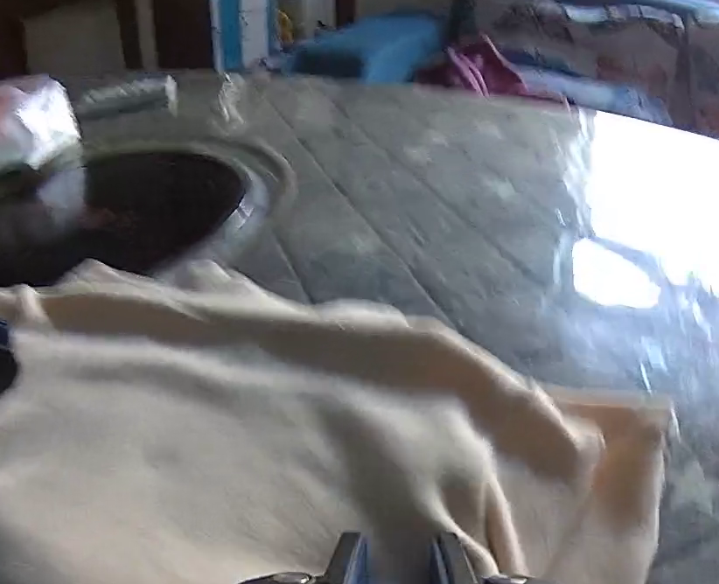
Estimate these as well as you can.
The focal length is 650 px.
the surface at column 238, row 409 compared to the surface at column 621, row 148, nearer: surface at column 238, row 409
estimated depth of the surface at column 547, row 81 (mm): 1583
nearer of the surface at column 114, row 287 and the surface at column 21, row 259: surface at column 114, row 287
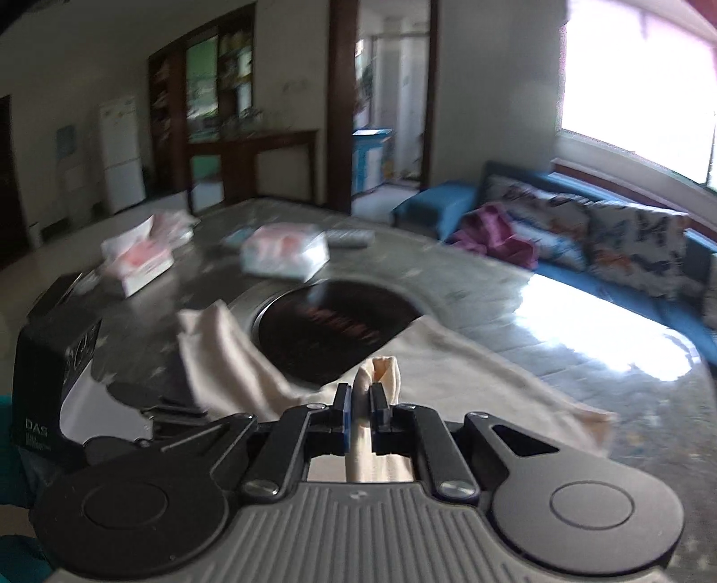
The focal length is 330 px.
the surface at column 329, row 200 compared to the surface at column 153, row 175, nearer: surface at column 329, row 200
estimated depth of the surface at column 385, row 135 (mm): 3163
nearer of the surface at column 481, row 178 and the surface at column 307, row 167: surface at column 481, row 178
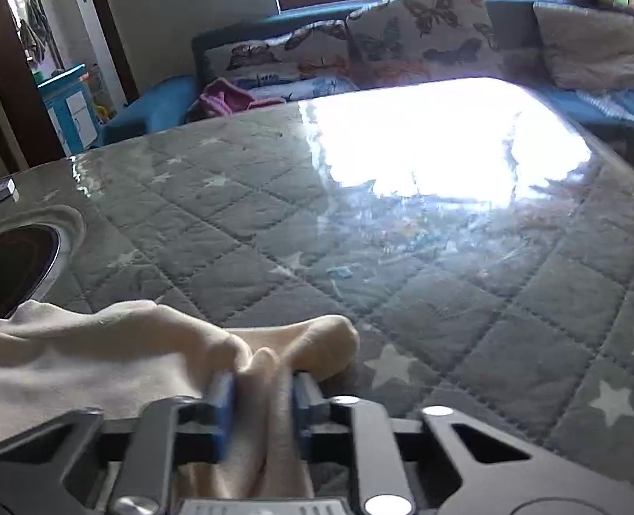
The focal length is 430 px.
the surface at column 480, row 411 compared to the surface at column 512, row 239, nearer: surface at column 480, row 411
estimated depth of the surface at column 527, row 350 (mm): 174
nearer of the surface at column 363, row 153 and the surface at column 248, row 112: surface at column 363, row 153
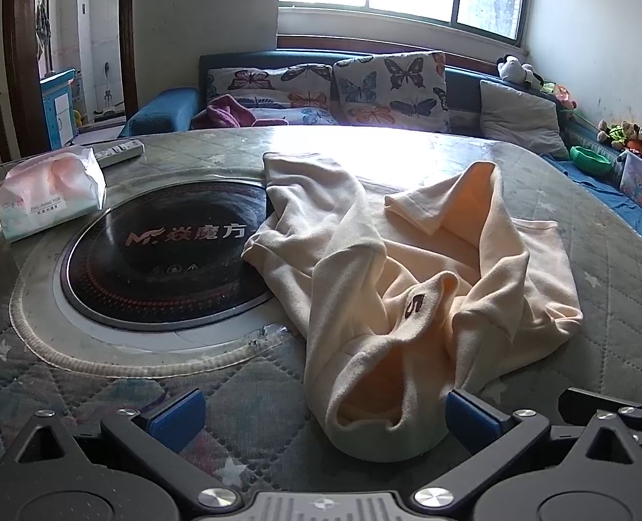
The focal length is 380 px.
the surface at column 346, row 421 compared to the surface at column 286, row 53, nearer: surface at column 346, row 421
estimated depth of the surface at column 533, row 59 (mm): 2451
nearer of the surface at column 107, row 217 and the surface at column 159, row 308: surface at column 159, row 308
